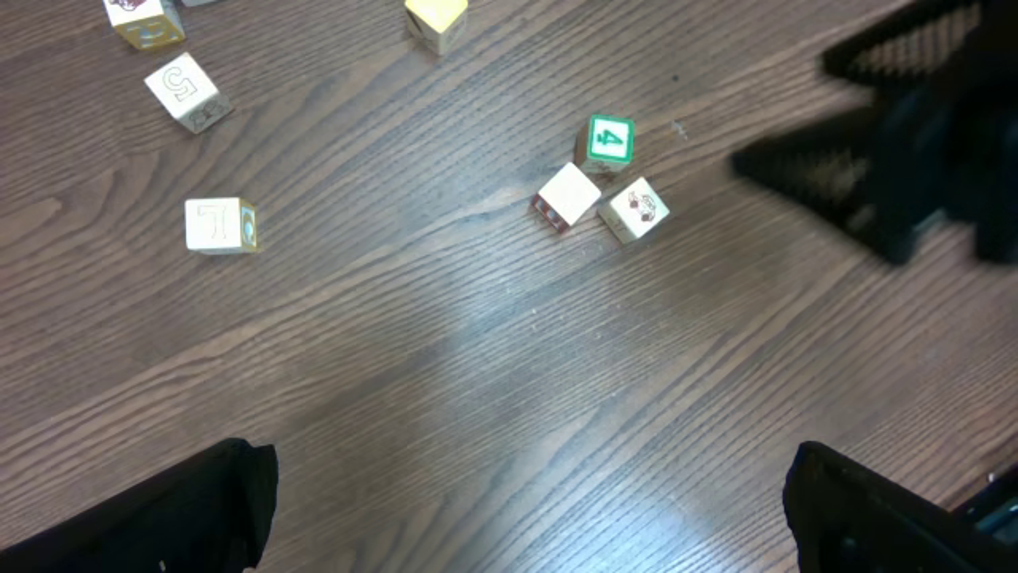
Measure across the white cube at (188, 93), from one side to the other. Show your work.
True size ≈ 3.0 cm
Edge pixels: (168, 111), (207, 78)
Apparent size = √((207 - 168)² + (111 - 78)²) = 51 px
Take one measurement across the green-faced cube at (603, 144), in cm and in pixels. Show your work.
True size ≈ 3.6 cm
Edge pixels: (577, 142), (632, 147)
Apparent size = √((632 - 577)² + (147 - 142)²) = 55 px
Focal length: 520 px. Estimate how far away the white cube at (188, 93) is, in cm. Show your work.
Depth = focal length × true size / apparent size = 520 × 3.0 / 51 = 30.6 cm
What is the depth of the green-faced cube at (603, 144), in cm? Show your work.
Depth = focal length × true size / apparent size = 520 × 3.6 / 55 = 34.0 cm
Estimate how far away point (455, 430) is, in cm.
34.3
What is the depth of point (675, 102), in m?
0.38
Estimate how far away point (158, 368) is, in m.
0.32
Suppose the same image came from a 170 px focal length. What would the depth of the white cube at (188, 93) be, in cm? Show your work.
Depth = focal length × true size / apparent size = 170 × 3.0 / 51 = 10.0 cm
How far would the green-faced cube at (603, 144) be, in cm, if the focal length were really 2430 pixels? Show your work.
Depth = focal length × true size / apparent size = 2430 × 3.6 / 55 = 159.1 cm
